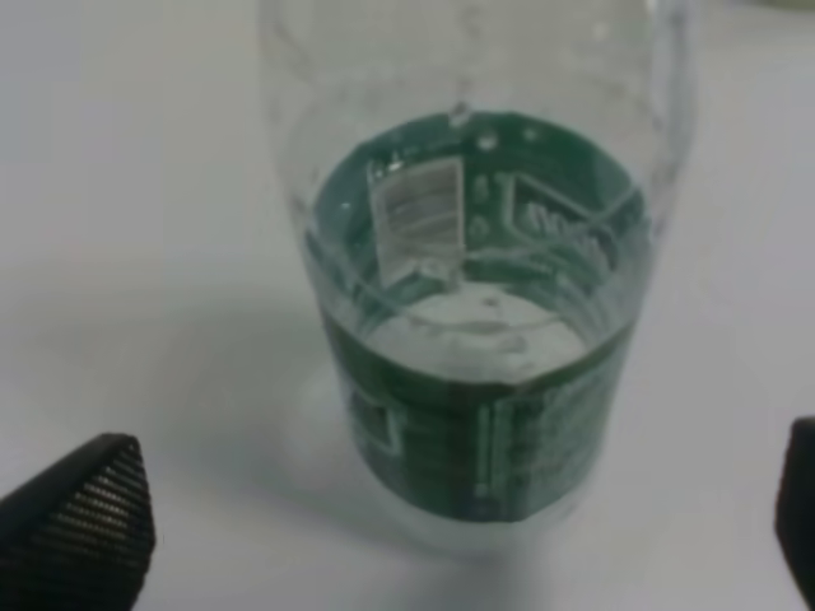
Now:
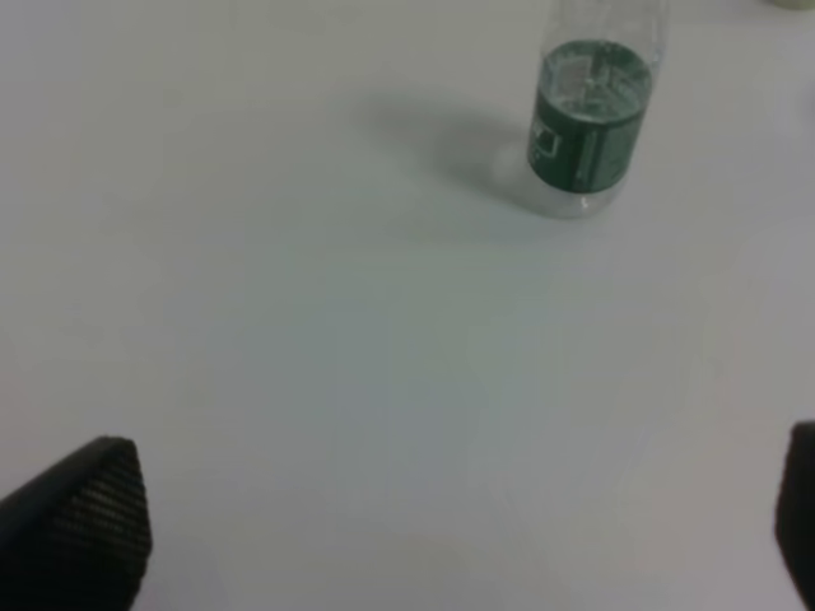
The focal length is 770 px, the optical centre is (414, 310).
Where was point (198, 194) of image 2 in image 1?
out of view
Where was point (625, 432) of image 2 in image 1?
out of view
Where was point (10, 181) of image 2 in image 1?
out of view
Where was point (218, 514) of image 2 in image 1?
out of view
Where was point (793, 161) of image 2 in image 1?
out of view
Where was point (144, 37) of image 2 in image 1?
out of view
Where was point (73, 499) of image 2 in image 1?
on the gripper
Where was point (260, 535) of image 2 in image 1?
out of view
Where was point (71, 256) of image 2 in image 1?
out of view
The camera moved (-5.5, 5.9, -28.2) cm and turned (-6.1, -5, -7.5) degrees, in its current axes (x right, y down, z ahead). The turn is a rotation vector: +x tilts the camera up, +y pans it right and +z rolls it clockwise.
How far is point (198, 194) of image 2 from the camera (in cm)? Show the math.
Match in image 1: out of view, so can't triangulate
Depth by eye: about 42.6 cm
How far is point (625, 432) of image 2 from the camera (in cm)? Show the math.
Match in image 1: out of view, so can't triangulate
Depth by eye: about 34.5 cm
